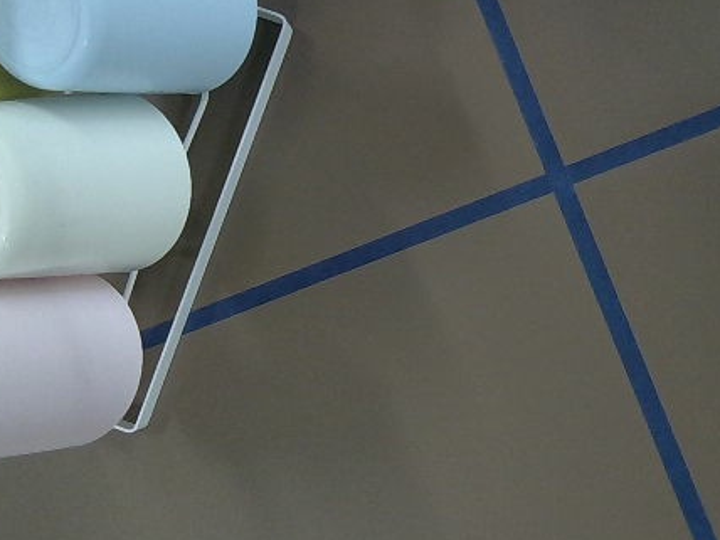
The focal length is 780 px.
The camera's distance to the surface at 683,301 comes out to 37 cm.
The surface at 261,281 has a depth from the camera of 40 cm.
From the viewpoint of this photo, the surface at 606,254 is 38 cm away.
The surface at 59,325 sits 28 cm from the camera.
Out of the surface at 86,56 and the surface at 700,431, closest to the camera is the surface at 86,56.
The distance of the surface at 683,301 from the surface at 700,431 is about 6 cm.
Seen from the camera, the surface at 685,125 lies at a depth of 38 cm.
